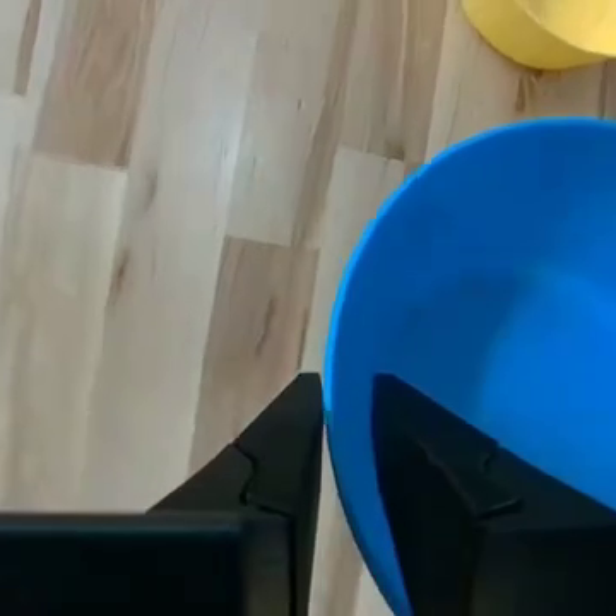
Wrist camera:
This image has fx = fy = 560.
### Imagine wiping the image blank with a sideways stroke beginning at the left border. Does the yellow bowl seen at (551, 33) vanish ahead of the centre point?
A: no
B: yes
A

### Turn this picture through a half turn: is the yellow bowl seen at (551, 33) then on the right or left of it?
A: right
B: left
B

